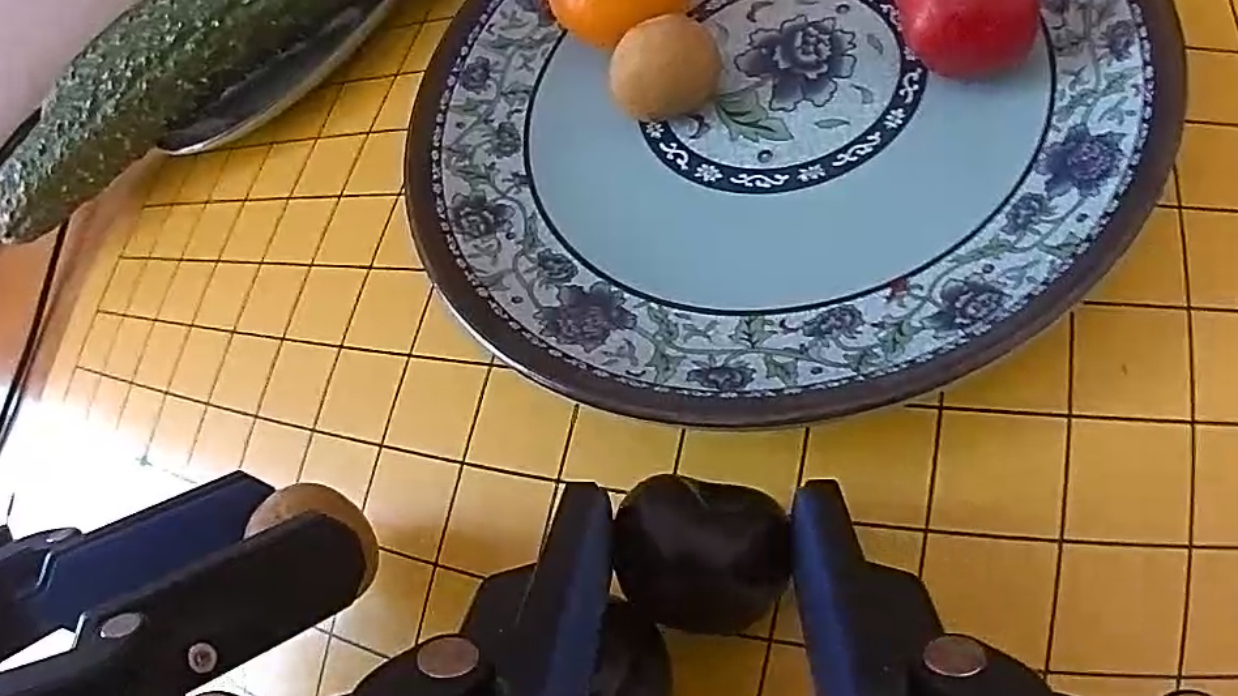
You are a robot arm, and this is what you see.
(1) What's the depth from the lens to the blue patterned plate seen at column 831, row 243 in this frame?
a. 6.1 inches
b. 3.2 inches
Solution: a
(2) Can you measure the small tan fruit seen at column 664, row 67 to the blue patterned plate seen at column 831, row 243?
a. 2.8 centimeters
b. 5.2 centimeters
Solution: b
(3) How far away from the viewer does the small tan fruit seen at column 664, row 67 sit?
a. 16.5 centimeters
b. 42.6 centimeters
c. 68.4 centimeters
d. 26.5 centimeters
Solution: a
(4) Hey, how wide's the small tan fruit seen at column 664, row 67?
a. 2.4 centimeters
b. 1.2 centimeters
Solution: a
